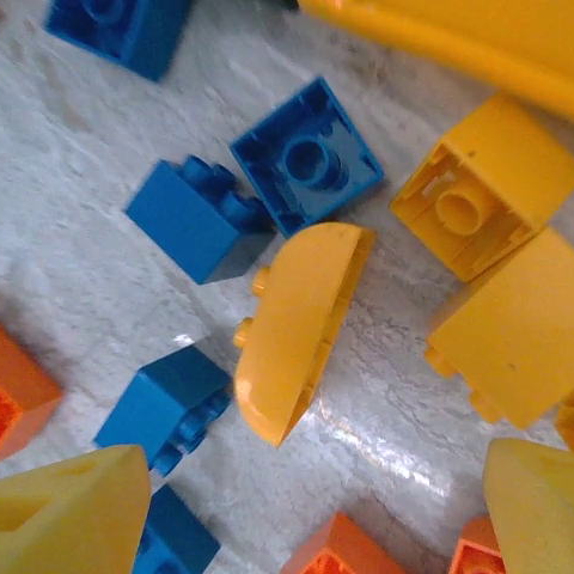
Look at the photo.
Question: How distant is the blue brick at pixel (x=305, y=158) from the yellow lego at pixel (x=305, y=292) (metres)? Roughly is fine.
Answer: Approx. 0.04 m.

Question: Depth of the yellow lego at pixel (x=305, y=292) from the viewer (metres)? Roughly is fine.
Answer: Approx. 0.12 m.

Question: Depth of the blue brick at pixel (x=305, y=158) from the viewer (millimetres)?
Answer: Approx. 131 mm.

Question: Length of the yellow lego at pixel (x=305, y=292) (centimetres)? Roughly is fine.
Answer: Approx. 6 cm.

